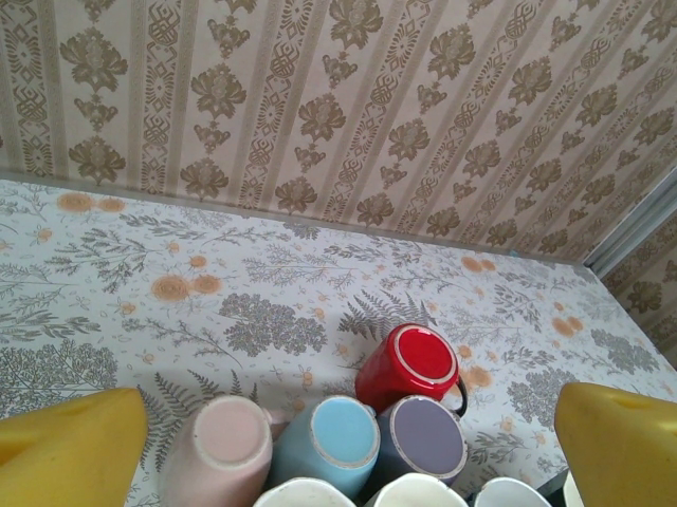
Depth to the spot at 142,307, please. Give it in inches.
~17.5 in
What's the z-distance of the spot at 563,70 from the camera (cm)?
~59.8 cm
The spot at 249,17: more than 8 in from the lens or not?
yep
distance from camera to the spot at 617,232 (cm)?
~87.2 cm
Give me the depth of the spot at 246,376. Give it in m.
~0.429 m
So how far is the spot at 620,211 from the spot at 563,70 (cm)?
~39.4 cm
